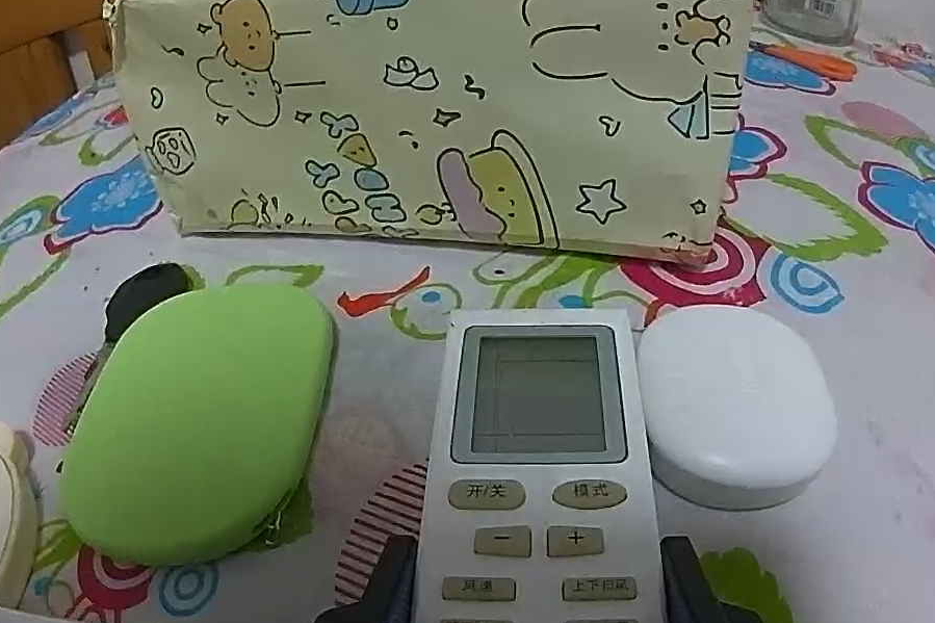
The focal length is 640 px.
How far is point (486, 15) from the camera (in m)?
0.140
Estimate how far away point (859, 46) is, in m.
0.412
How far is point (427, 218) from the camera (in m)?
0.193
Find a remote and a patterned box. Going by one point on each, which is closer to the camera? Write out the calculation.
Remote: pixel (543, 576), depth ≈ 10.7 cm
Patterned box: pixel (429, 87), depth ≈ 15.7 cm
Compare the depths: 10.7 < 15.7
Closer to the camera: remote
